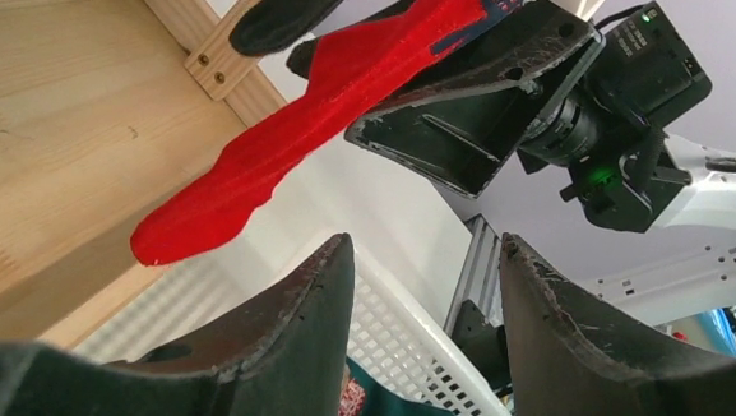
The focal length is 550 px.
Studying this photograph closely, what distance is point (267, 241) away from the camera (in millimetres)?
515

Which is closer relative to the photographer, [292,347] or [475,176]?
[292,347]

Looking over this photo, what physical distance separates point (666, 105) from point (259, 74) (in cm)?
36.8

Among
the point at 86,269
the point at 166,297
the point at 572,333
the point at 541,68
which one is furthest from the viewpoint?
the point at 166,297

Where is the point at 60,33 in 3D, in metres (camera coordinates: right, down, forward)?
(-0.241, -0.138, 0.454)

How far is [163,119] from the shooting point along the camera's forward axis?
490 mm

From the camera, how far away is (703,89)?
0.313 m

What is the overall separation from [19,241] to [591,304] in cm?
36.3

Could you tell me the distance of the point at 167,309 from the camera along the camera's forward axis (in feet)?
1.354

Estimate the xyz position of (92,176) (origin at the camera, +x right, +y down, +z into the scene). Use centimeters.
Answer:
(-19.4, -2.3, 41.4)

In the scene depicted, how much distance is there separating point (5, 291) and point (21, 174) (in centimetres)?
8.1

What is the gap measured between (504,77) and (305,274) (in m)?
0.161

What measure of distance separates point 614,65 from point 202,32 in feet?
1.273

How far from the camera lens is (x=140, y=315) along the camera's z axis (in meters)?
0.396

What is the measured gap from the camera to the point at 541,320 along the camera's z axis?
0.280 feet

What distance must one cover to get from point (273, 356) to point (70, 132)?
405mm

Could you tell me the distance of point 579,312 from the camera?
0.087 meters

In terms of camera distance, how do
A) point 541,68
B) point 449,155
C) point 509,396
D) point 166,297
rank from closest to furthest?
point 541,68, point 449,155, point 166,297, point 509,396

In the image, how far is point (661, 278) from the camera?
518 mm

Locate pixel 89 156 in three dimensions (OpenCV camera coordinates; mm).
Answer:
(-199, -38, 420)

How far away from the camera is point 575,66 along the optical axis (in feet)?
0.806

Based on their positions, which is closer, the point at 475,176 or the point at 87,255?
the point at 475,176

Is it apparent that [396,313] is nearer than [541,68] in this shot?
No
